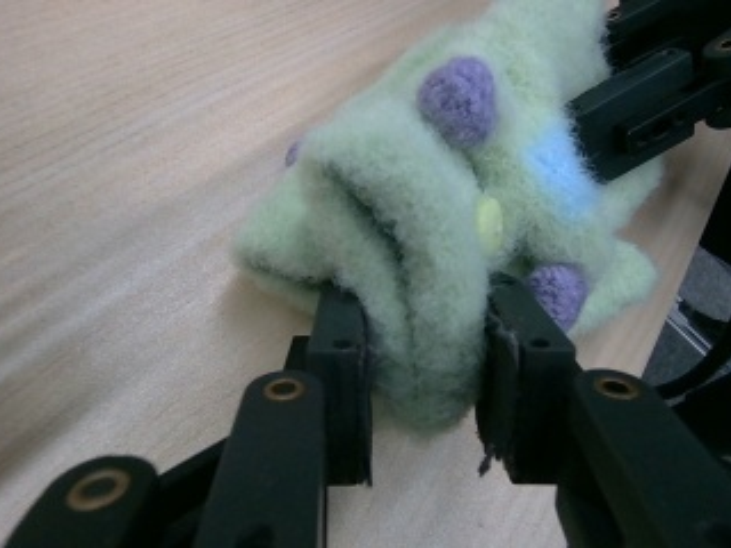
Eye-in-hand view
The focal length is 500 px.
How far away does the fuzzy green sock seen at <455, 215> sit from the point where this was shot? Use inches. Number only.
3.2
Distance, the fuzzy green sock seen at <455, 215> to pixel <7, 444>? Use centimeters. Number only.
8.5
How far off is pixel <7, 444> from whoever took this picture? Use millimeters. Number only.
85
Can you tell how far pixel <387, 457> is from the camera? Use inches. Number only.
4.3
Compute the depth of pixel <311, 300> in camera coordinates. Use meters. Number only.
0.106
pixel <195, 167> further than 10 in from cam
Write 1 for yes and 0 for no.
0
